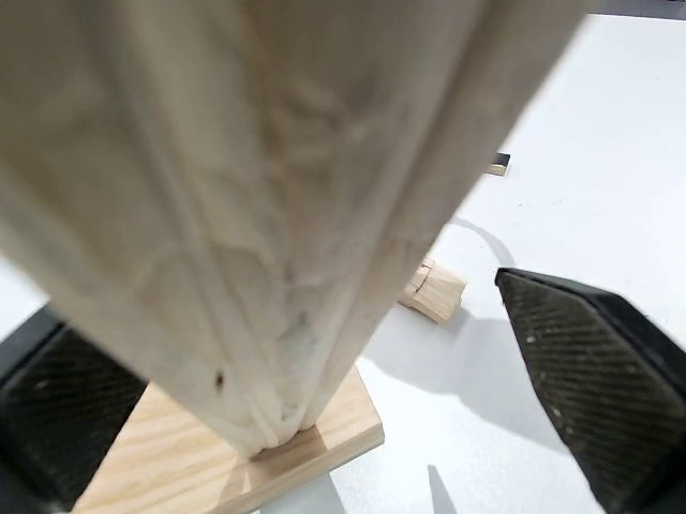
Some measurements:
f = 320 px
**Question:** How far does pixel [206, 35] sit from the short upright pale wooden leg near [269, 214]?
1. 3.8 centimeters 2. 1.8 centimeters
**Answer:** 2

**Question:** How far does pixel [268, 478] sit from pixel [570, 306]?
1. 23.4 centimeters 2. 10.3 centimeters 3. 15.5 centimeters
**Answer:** 3

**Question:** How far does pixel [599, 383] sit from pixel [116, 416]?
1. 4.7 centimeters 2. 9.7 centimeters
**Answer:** 2

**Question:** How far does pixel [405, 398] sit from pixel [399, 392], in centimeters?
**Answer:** 0.5 centimeters

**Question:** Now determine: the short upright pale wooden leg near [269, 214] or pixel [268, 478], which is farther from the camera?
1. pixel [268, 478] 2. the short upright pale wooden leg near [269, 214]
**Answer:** 1

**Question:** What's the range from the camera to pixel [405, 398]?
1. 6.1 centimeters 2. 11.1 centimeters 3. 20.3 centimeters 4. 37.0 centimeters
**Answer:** 3

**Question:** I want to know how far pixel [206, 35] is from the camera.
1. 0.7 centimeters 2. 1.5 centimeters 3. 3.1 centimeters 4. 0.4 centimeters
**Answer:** 3

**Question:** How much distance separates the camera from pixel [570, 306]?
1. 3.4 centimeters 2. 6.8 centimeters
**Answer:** 2

